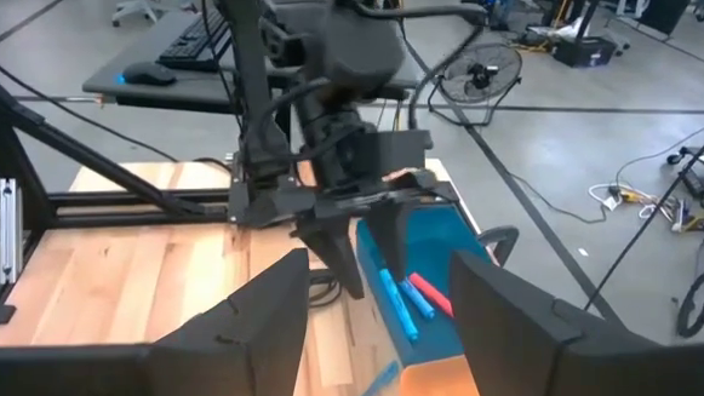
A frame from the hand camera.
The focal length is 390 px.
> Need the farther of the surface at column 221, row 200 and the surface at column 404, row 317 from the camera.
The surface at column 221, row 200, it's more distant.
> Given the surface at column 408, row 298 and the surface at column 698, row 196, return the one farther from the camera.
The surface at column 698, row 196 is the more distant one.
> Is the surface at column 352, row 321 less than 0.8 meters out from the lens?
Yep.
